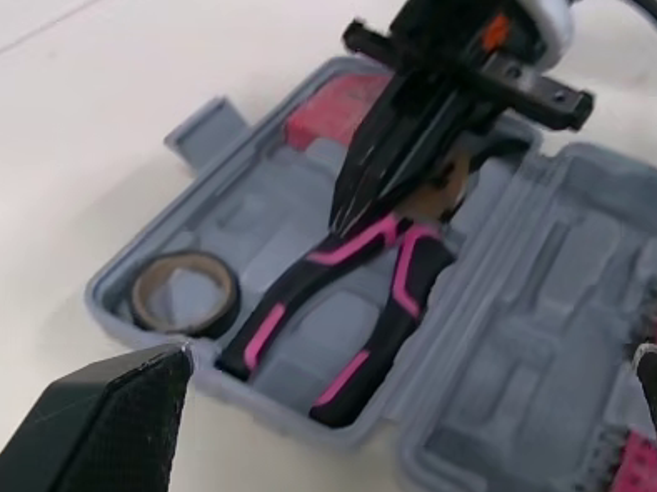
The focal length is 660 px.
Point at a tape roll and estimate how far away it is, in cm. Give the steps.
Position in the image: (157, 276)
Endpoints: (130, 294), (239, 294)
Size in pixels = 239 - 130 = 109 px
Real size ~ 4.2 cm
Distance from the camera = focal length * real size / size in pixels = 660 * 4.2 / 109 = 25.4 cm
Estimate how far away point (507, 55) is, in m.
0.231
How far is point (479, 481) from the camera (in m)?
0.209
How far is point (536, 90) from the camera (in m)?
0.227
